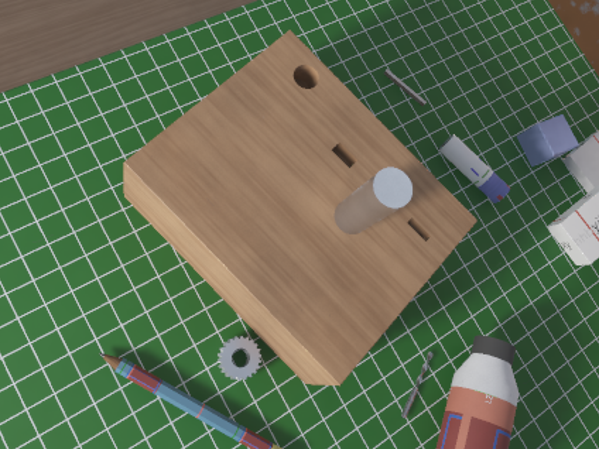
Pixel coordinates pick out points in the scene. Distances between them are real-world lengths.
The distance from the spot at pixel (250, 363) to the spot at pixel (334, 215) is 118 mm.
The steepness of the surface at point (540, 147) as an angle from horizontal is 89°.
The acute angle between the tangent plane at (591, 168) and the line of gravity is 89°.
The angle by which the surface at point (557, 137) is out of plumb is 90°.
